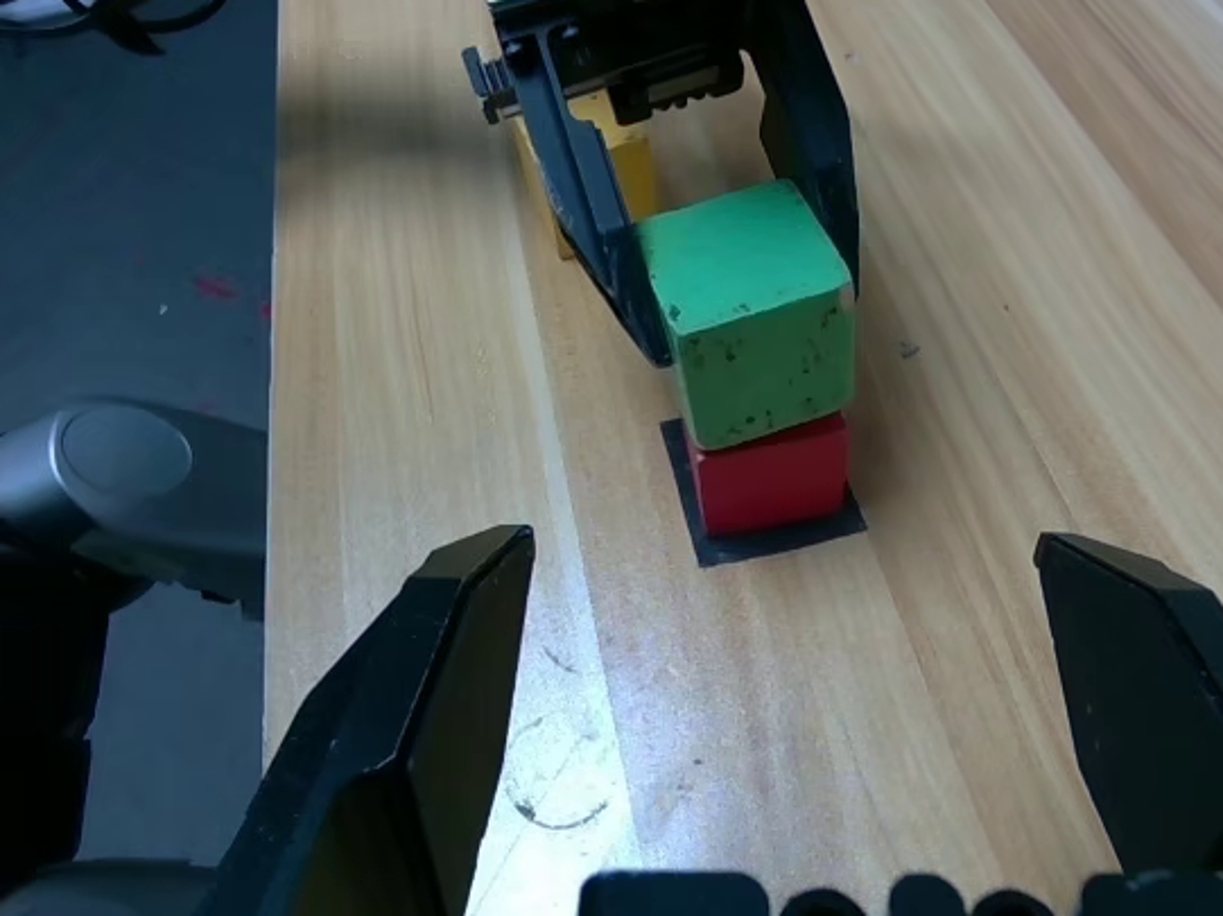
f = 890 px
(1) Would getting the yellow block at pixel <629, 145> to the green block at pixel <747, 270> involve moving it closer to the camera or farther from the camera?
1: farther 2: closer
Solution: 2
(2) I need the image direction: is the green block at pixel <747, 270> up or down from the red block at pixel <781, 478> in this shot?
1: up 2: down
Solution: 1
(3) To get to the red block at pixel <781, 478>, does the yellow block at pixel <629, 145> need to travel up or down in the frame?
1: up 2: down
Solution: 2
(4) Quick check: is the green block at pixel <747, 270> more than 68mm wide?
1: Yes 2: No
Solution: 2
